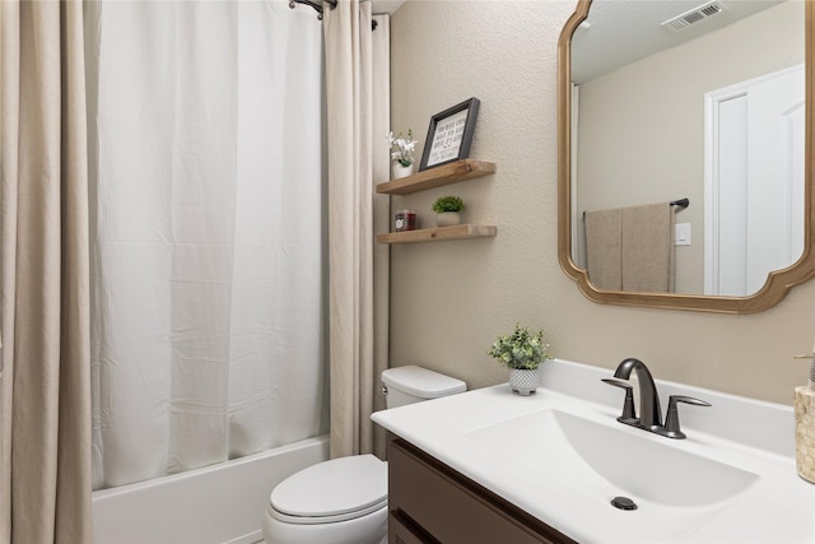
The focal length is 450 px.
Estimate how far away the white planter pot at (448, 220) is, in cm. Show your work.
Edges: (436, 220), (460, 218)
Actual span: about 9.2 cm
Apparent span = sqrt((460 - 436)^2 + (220 - 218)^2) = 24 px
Depth = focal length * actual span / apparent span = 450 * 9.2 / 24 = 172.5 cm
